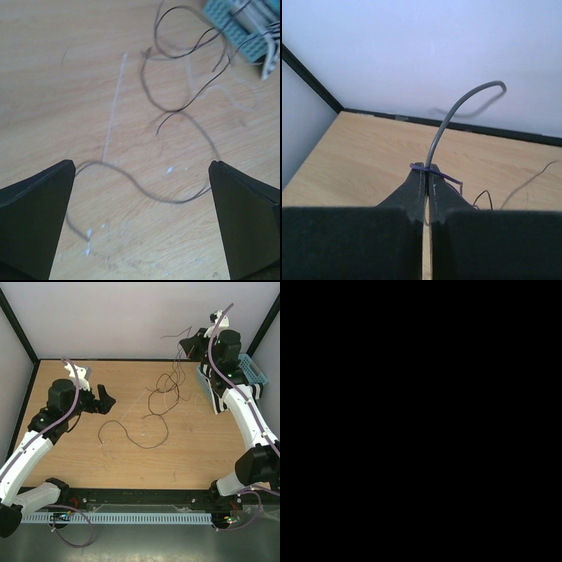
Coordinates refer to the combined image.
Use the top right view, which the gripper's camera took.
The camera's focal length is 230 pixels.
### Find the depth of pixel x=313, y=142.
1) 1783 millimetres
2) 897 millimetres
2)

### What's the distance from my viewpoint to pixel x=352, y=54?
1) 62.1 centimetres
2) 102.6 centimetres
1)

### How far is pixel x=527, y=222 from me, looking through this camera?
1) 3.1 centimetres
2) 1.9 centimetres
1)

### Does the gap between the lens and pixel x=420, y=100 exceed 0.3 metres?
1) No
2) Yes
2)

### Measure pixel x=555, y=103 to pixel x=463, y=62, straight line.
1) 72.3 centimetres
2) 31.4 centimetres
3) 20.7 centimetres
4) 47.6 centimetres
3)

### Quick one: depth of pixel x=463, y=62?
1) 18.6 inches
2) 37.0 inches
1)

